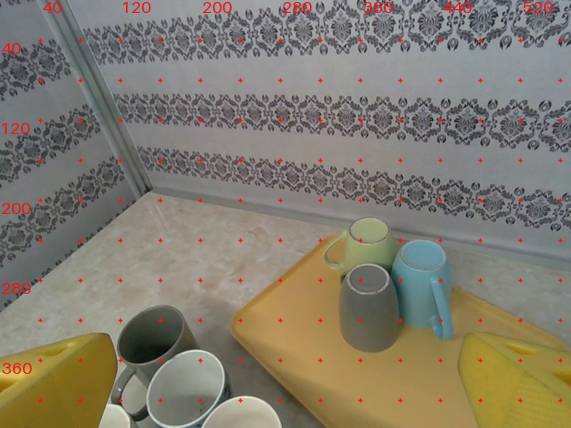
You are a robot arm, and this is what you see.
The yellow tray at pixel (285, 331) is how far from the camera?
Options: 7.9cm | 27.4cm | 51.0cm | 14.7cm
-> 51.0cm
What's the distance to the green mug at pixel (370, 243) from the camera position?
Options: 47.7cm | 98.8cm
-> 47.7cm
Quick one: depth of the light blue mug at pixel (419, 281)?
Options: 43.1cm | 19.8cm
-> 43.1cm
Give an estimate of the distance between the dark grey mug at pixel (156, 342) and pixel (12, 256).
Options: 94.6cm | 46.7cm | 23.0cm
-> 46.7cm
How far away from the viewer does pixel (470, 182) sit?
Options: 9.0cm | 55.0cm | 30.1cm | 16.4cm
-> 55.0cm
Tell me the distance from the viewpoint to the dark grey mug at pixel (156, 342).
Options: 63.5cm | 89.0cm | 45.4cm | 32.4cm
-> 45.4cm
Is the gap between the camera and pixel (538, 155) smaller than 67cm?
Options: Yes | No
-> Yes
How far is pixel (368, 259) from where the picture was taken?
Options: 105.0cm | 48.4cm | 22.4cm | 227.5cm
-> 48.4cm
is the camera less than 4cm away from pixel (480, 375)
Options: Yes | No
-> No
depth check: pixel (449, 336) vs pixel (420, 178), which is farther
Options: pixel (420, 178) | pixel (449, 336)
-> pixel (420, 178)
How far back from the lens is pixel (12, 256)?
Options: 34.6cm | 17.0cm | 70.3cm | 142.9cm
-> 70.3cm
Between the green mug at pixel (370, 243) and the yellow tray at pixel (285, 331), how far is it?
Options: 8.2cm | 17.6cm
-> 17.6cm
